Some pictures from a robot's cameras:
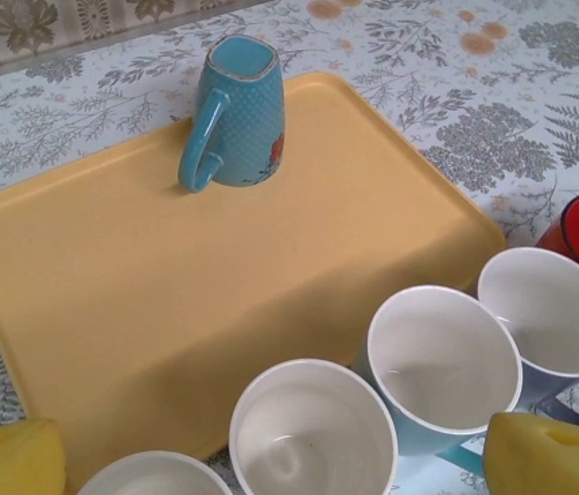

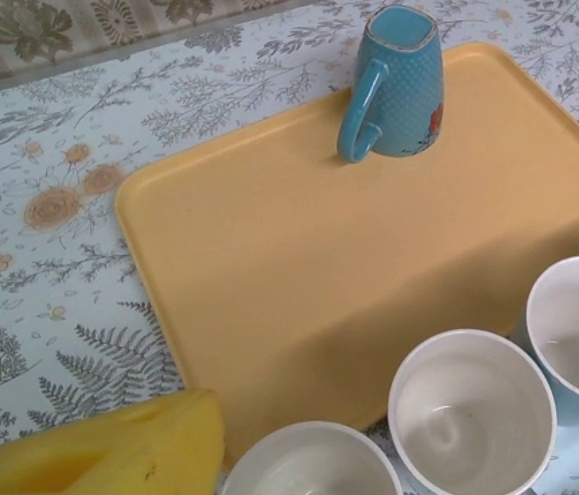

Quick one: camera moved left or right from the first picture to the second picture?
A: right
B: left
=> B
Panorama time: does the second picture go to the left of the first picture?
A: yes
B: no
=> A
